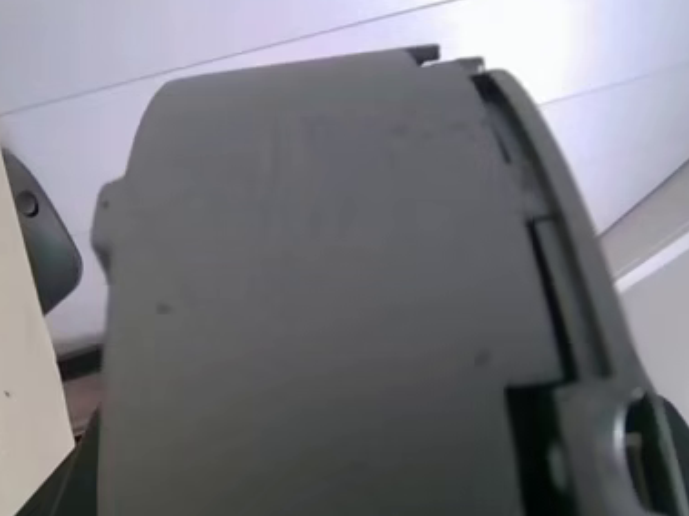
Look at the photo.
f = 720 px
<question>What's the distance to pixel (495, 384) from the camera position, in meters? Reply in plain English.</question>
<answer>In camera coordinates, pixel (495, 384) has a depth of 0.061 m.</answer>
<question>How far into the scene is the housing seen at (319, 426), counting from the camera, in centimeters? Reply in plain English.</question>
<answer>Seen from the camera, the housing seen at (319, 426) lies at a depth of 6.0 cm.</answer>
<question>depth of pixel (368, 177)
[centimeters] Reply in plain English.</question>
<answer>Relative to the camera, pixel (368, 177) sits at a depth of 7.2 cm.</answer>
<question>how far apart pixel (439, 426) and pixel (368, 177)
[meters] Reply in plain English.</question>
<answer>Taking depth into account, pixel (439, 426) and pixel (368, 177) are 0.025 m apart.</answer>
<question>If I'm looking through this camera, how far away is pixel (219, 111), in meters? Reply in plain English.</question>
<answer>The depth of pixel (219, 111) is 0.079 m.</answer>
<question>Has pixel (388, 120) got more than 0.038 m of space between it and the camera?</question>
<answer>yes</answer>
